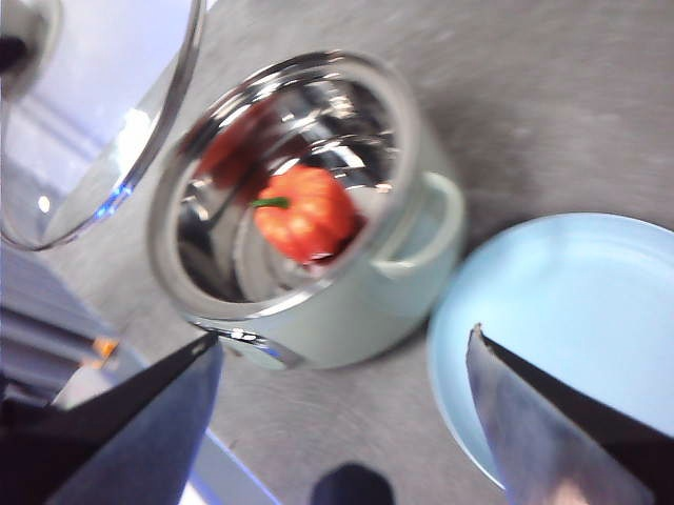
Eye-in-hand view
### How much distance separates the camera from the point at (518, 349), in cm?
34.6 cm

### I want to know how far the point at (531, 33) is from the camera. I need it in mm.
477 mm

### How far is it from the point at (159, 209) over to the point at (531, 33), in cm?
39.5 cm

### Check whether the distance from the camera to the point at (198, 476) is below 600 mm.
yes

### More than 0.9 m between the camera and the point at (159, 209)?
no

